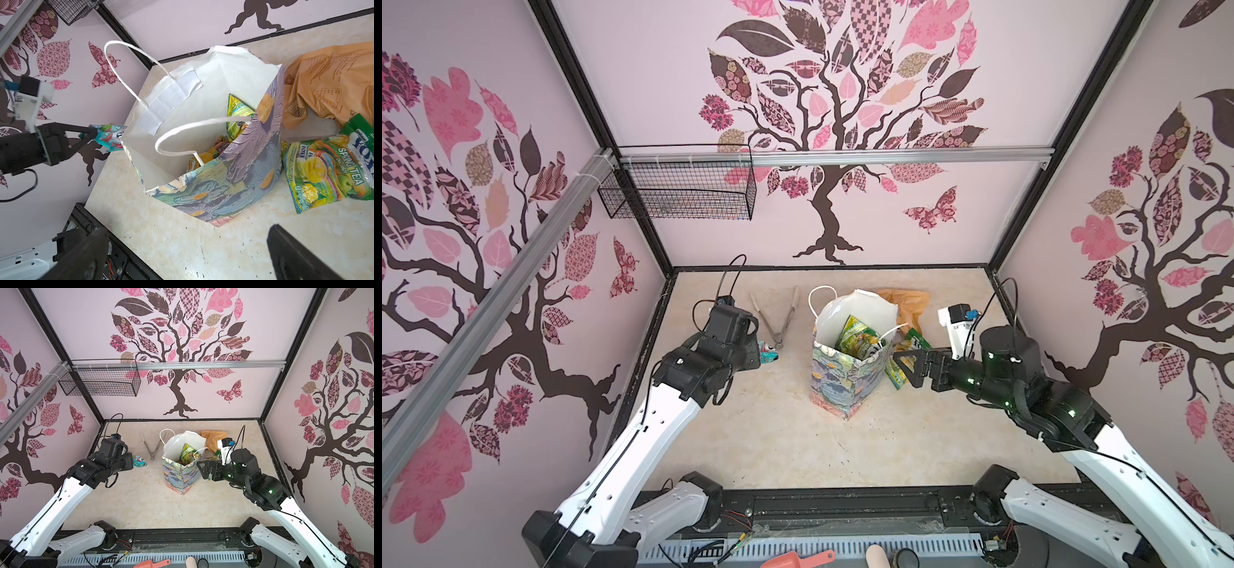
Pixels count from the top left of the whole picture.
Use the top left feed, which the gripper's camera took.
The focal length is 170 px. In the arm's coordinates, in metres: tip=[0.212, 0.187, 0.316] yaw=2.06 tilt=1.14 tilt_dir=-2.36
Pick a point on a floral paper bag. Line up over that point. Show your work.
Floral paper bag: at (226, 194)
Going straight down, the gripper lands at: (271, 250)
Gap right in the picture ≈ -0.017 m
Gap up in the picture ≈ 0.059 m
Picture right, in the arm's axes = (cos(yaw), sin(yaw)) = (cos(2.06), sin(2.06)) = (-0.470, 0.883)
Picture up, in the arm's axes = (-sin(yaw), cos(yaw)) = (-0.883, -0.470)
Move = gap right * picture right + gap up * picture up = -0.017 * (-0.470, 0.883) + 0.059 * (-0.883, -0.470) = (-0.044, -0.043) m
New position = tip + move = (0.212, 0.187) + (-0.044, -0.043) = (0.168, 0.144) m
Length of the move = sqrt((-0.044)^2 + (-0.043)^2) = 0.062 m
Lined up before the move (within 0.02 m)? 0.062 >= 0.02, so no
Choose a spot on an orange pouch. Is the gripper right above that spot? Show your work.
Orange pouch: at (342, 79)
Going straight down, the gripper lands at: (271, 250)
Gap right in the picture ≈ 0.198 m
Gap up in the picture ≈ 0.239 m
Picture right, in the arm's axes = (cos(yaw), sin(yaw)) = (cos(2.06), sin(2.06)) = (-0.470, 0.883)
Picture up, in the arm's axes = (-sin(yaw), cos(yaw)) = (-0.883, -0.470)
Move = gap right * picture right + gap up * picture up = 0.198 * (-0.470, 0.883) + 0.239 * (-0.883, -0.470) = (-0.304, 0.063) m
New position = tip + move = (0.212, 0.187) + (-0.304, 0.063) = (-0.092, 0.250) m
Length of the move = sqrt((-0.304)^2 + 0.063^2) = 0.310 m
Lined up (within 0.02 m)? 0.310 >= 0.02, so no
